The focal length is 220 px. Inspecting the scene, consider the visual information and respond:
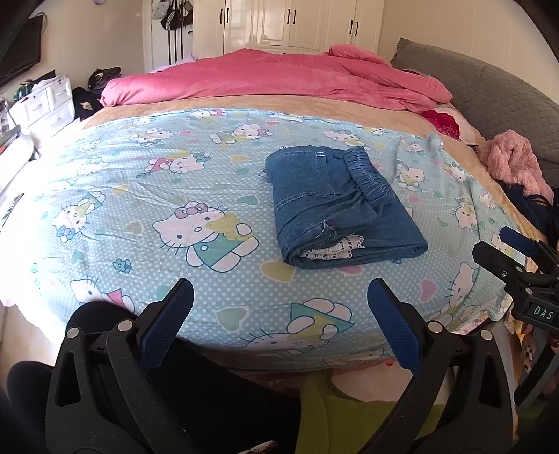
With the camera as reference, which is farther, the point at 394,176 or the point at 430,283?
the point at 394,176

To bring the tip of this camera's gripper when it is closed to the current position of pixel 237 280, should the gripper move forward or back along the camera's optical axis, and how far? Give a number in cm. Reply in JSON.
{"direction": "forward", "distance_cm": 7.8}

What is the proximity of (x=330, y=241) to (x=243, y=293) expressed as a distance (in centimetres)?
10.0

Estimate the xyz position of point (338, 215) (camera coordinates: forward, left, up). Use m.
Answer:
(0.202, -0.056, 0.007)

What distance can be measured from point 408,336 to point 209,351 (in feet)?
0.690

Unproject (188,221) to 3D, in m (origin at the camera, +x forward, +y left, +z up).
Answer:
(0.252, 0.114, 0.001)

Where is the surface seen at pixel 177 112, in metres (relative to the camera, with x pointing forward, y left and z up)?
(0.538, 0.308, 0.334)

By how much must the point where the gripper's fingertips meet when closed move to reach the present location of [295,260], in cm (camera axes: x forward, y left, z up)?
(8.3, -1.6, -0.3)

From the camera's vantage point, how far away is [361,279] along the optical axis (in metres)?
0.218

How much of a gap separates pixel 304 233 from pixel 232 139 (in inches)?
12.35

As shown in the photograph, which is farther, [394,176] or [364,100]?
[364,100]

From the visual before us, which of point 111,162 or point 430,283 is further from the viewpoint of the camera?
point 111,162

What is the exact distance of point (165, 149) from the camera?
38.0 centimetres

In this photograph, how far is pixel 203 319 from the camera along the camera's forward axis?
18.8 centimetres

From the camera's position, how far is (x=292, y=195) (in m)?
0.237

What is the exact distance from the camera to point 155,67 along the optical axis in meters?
2.293

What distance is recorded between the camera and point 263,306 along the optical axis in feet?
0.653

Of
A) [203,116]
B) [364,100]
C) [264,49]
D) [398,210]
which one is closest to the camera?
[398,210]

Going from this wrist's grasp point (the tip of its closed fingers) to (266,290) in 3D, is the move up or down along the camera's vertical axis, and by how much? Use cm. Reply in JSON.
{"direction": "down", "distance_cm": 3.3}

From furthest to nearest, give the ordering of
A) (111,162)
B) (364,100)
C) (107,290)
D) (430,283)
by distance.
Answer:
(364,100)
(111,162)
(430,283)
(107,290)

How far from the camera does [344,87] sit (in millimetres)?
796

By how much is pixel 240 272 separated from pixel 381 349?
0.254 meters

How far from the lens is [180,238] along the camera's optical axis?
0.767 ft

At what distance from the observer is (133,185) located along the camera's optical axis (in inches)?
11.60

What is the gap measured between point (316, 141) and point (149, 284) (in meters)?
0.405

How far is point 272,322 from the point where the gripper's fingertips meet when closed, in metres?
0.090

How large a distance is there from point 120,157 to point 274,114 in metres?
0.403
